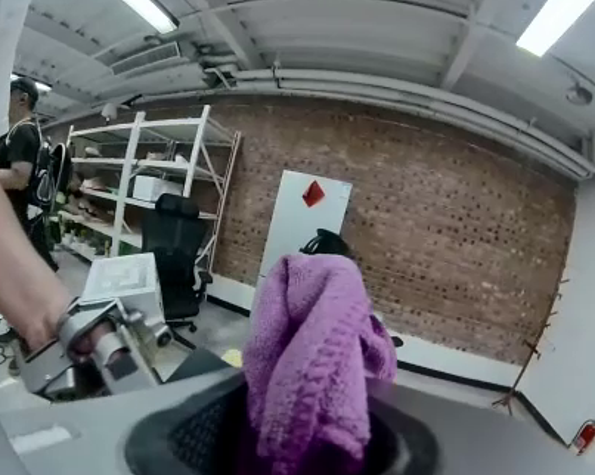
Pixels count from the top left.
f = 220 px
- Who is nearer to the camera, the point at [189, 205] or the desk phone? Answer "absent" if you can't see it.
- absent
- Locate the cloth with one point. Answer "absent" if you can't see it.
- [316, 347]
